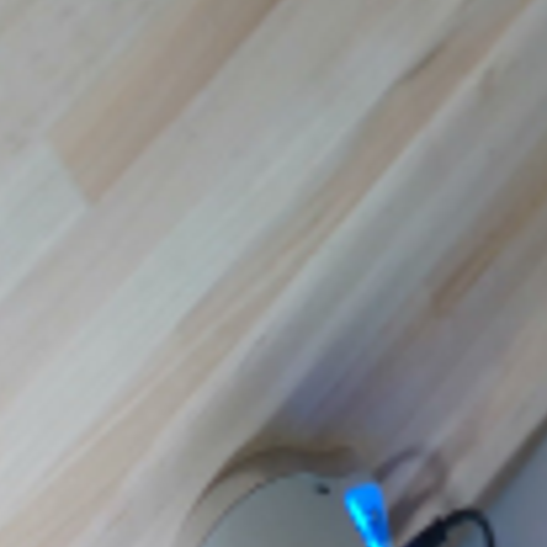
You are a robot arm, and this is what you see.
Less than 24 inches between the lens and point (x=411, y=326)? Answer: Yes
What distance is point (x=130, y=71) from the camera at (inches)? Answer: 12.5
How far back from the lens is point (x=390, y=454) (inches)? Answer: 18.4
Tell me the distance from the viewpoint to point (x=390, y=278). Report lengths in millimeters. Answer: 419
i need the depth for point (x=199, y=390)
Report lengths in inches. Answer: 15.3
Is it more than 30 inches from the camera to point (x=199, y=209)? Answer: No
